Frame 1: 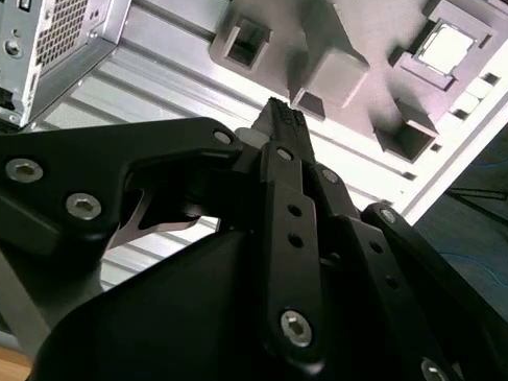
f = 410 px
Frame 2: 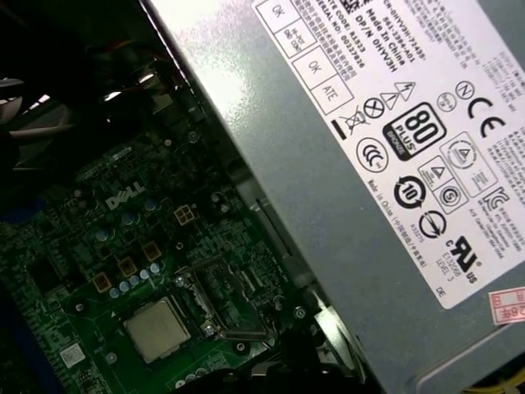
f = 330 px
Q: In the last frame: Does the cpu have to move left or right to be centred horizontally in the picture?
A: right
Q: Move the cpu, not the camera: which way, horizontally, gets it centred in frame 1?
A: left
